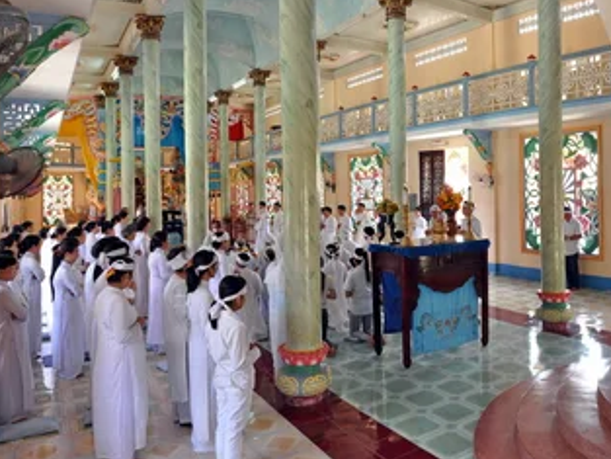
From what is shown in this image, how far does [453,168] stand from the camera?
17.4 metres

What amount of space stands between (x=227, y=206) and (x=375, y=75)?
6829mm

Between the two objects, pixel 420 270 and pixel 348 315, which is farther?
pixel 348 315

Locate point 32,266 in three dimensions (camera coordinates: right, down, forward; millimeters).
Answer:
(-3284, 472, 8097)

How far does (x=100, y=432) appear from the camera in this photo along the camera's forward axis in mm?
5144

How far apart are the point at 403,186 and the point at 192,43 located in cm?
441

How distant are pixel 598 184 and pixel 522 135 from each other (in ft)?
8.51

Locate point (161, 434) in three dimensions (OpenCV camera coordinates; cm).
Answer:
(-131, 190, 585)

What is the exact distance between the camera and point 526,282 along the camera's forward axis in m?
14.5

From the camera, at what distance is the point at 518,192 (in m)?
15.2

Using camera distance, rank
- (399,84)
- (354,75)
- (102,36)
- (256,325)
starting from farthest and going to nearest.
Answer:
1. (354,75)
2. (102,36)
3. (399,84)
4. (256,325)

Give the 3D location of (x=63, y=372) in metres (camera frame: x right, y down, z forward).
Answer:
(-2.94, 1.77, 8.04)

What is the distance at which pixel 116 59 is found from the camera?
17248 millimetres

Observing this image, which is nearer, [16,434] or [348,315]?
[16,434]

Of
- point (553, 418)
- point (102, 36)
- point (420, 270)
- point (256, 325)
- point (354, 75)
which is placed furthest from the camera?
point (354, 75)

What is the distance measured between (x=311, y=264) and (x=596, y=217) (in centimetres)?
921

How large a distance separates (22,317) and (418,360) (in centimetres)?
435

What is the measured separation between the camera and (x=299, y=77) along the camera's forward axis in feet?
21.4

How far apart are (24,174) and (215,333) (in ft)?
7.05

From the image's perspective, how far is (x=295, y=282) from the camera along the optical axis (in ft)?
21.6

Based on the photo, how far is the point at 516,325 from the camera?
371 inches

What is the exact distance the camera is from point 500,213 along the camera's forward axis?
15.8 metres

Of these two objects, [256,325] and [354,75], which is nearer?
[256,325]
